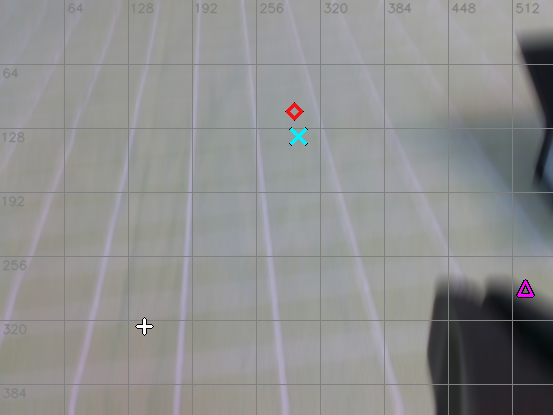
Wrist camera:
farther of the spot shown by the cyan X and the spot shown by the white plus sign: The spot shown by the cyan X
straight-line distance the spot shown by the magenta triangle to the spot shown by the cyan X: 19 cm
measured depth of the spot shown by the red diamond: 42 cm
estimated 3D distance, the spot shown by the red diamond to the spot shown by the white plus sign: 22 cm
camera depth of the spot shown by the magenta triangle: 27 cm
